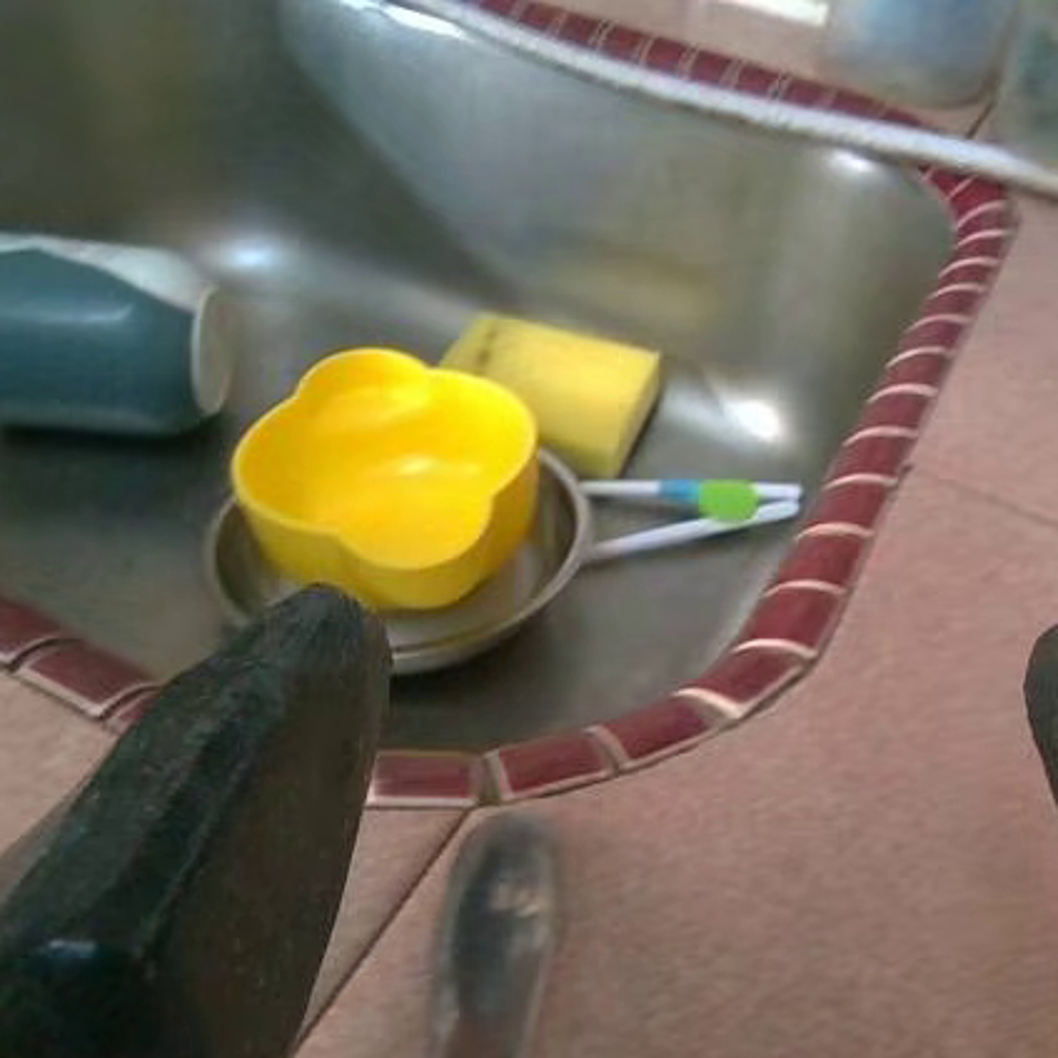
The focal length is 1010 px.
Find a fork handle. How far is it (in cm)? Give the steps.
Pixel: (475, 986)
Edge pixels: (432, 999), (535, 1017)
Span in the image = √((535 − 432)² + (1017 − 999)²) = 105 px
Physical span ≈ 1.4 cm
Depth = focal length × physical span / span in the image = 1010 × 1.4 / 105 = 13.5 cm
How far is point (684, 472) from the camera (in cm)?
44.7
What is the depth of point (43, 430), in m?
0.426
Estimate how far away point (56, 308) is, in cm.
38.2
